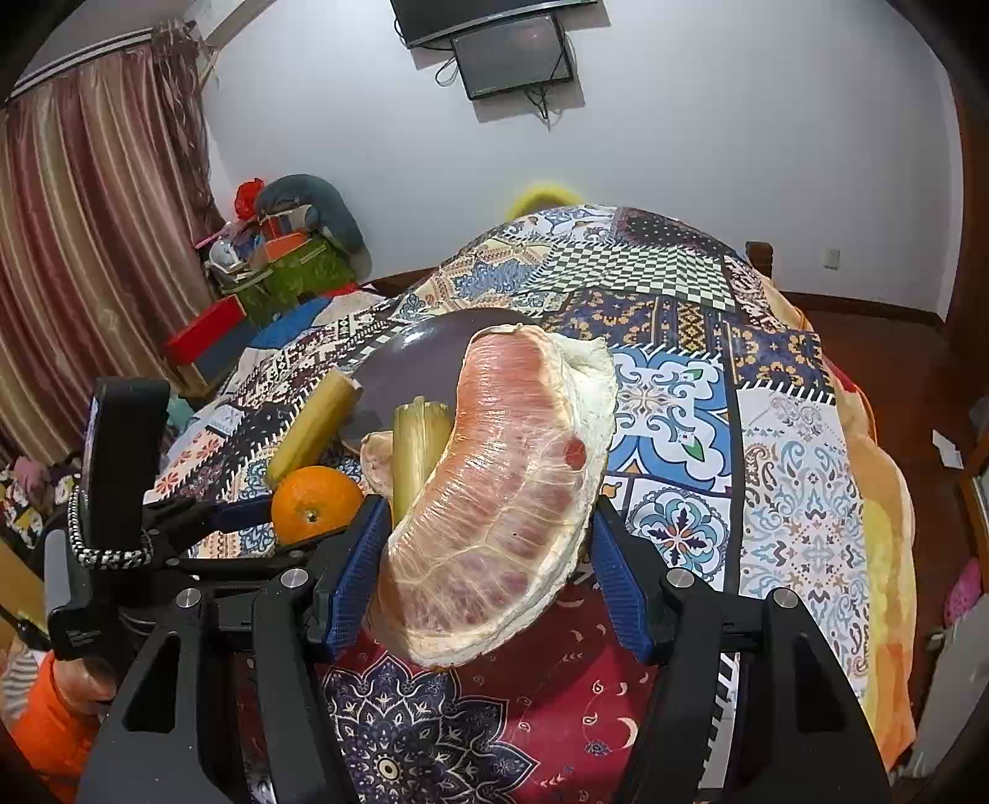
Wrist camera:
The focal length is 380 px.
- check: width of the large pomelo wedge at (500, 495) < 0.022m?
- No.
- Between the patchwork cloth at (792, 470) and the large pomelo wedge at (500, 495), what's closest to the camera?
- Out of the patchwork cloth at (792, 470) and the large pomelo wedge at (500, 495), closest to the camera is the large pomelo wedge.
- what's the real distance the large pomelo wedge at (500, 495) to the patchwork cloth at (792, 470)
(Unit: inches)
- From the large pomelo wedge at (500, 495) to the patchwork cloth at (792, 470) it is 8.0in.
